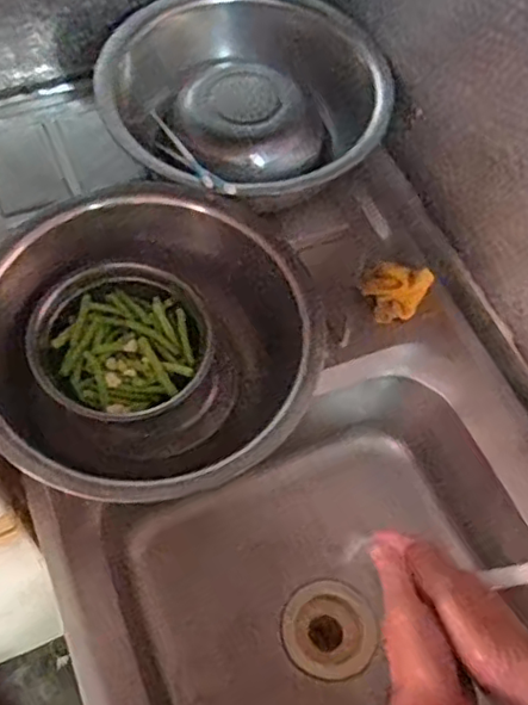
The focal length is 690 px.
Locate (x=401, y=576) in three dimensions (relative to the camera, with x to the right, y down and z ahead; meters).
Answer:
(0.099, 0.164, 0.503)

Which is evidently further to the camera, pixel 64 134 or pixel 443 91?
pixel 64 134

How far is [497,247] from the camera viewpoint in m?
0.764

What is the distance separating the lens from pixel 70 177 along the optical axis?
2.948 ft

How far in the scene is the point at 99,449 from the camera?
0.683m

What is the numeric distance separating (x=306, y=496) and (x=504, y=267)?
36.3 centimetres

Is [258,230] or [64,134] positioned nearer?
[258,230]

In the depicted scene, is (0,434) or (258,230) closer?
(0,434)

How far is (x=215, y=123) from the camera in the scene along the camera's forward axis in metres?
0.843

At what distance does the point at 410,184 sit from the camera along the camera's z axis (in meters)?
0.885

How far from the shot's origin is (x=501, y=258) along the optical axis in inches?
30.03

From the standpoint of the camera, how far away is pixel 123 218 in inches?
27.95

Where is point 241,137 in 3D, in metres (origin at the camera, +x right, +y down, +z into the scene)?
(-0.028, -0.251, 0.830)

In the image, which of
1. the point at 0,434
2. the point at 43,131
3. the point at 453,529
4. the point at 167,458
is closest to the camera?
the point at 0,434

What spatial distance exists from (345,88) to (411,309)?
305mm

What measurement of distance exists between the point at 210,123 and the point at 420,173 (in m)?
0.260

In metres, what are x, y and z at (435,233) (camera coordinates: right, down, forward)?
(0.208, -0.144, 0.868)

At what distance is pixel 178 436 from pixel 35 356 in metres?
0.167

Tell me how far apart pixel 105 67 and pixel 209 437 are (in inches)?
17.63

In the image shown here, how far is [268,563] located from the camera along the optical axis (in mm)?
866

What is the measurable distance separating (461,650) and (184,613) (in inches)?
17.80

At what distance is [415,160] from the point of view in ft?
2.824

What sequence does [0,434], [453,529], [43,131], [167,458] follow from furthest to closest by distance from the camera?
[43,131] → [453,529] → [167,458] → [0,434]
